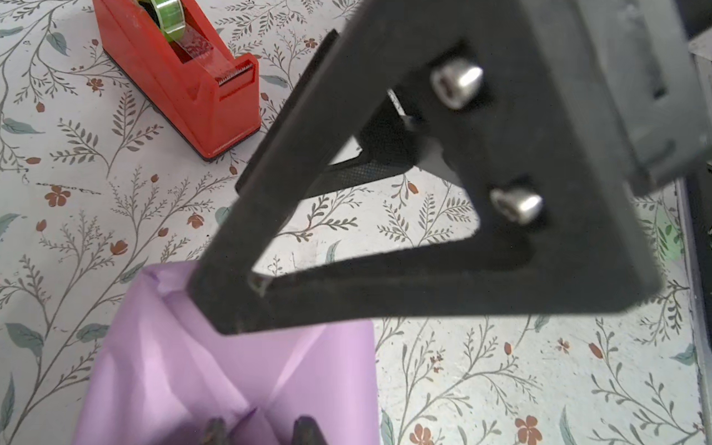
Taking depth into account, the paper seen at (225, 375) and the red tape dispenser seen at (168, 57) are 9.3 inches apart.
Between the paper seen at (225, 375) and the red tape dispenser seen at (168, 57), the object deeper in the scene is the red tape dispenser.
By my estimate, the spot at (95, 241) is 8.8 inches from the camera.
